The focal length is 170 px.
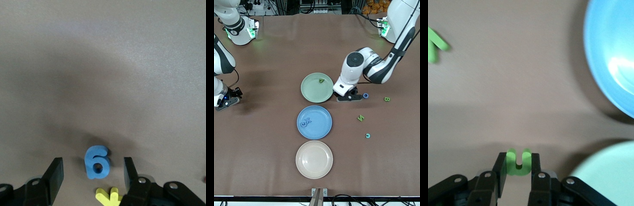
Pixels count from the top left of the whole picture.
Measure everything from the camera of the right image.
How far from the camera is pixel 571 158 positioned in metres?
0.204

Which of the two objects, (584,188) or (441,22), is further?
(441,22)

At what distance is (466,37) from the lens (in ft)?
0.623

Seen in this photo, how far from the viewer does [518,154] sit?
202mm

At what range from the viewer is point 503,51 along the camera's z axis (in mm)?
192

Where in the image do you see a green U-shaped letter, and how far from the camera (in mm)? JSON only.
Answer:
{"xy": [519, 170], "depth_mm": 152}

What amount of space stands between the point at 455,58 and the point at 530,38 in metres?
0.091

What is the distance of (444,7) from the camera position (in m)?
0.187

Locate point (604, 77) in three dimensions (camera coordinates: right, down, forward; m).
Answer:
(0.083, -0.029, 0.188)

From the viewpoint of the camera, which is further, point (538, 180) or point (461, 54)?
point (461, 54)

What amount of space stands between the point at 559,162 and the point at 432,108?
0.544 ft

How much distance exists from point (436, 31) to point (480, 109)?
102mm

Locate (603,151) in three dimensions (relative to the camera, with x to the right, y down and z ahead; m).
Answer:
(0.089, 0.059, 0.202)

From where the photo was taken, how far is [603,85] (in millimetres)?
183

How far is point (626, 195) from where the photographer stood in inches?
8.03

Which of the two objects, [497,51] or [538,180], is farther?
[497,51]

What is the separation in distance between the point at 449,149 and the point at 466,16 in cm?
15.7

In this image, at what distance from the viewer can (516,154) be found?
20.2 cm
